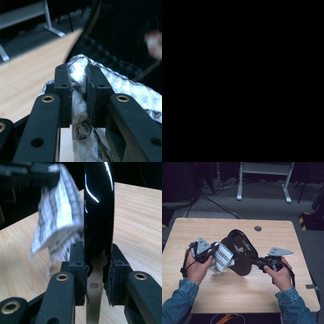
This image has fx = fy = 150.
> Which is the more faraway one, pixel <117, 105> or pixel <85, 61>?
pixel <85, 61>
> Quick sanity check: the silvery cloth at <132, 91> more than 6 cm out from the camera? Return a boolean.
True
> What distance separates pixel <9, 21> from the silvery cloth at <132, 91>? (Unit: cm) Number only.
196.7
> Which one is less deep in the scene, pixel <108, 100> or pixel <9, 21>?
pixel <108, 100>
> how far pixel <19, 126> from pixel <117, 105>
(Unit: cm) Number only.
4.7
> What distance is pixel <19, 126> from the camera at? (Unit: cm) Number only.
6.7
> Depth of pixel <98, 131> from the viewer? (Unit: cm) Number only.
9.2
